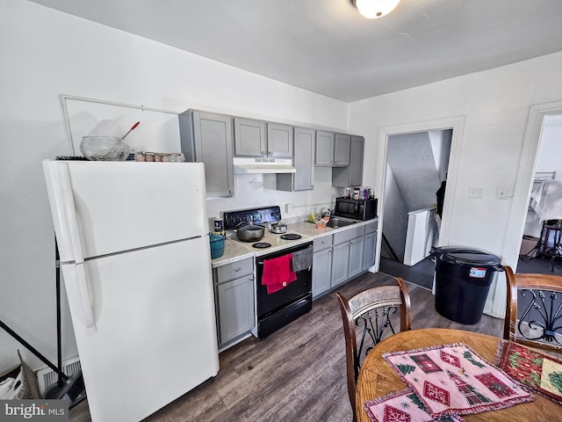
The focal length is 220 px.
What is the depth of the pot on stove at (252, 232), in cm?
229.3
